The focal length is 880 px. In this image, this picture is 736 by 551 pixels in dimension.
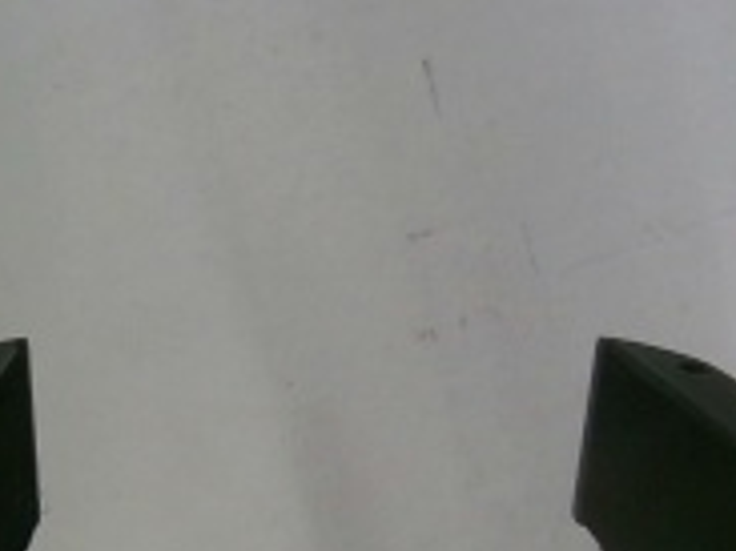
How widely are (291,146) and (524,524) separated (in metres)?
0.12

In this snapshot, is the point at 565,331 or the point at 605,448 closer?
the point at 605,448

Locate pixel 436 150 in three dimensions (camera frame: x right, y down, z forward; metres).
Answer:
(0.017, -0.033, 0.243)

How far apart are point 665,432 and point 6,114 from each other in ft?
0.62

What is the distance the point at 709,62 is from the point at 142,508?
194 millimetres

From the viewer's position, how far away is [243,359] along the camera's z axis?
0.769 ft

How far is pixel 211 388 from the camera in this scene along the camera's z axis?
0.23 metres

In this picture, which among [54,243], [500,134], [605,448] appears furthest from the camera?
[500,134]

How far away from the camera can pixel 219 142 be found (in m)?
0.23

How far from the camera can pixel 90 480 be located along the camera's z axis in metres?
0.23

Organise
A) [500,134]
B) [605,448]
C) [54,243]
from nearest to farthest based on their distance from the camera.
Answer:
1. [605,448]
2. [54,243]
3. [500,134]

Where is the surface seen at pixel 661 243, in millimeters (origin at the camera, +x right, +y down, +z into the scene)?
(78, -8, 254)

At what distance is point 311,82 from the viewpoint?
23.6 centimetres

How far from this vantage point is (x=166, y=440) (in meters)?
0.23

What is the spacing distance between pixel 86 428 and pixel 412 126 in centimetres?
11.9

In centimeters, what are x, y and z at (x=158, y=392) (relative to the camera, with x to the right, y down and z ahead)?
(-5.7, 3.2, 23.0)

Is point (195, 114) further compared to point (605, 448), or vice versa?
point (195, 114)

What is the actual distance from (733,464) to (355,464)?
0.17m

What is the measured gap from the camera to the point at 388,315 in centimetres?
24.1

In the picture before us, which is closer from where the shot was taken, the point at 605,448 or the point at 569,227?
the point at 605,448

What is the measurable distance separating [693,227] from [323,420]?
113 mm

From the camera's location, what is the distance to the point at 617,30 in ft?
0.82

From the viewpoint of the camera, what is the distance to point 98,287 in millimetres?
227
